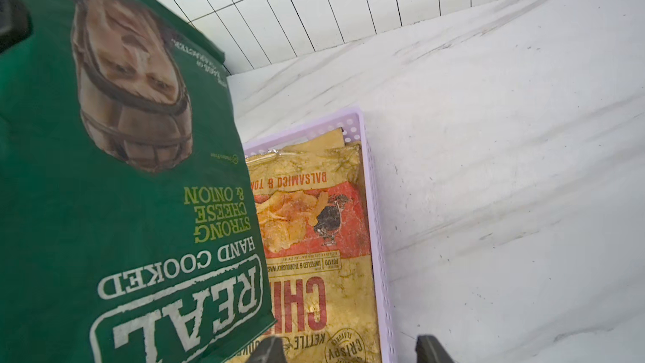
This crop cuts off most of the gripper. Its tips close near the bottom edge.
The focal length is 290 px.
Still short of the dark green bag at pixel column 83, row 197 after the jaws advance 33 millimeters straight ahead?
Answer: yes
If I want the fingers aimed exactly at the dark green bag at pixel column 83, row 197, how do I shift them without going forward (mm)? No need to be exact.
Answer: 121 millimeters left, 26 millimeters up
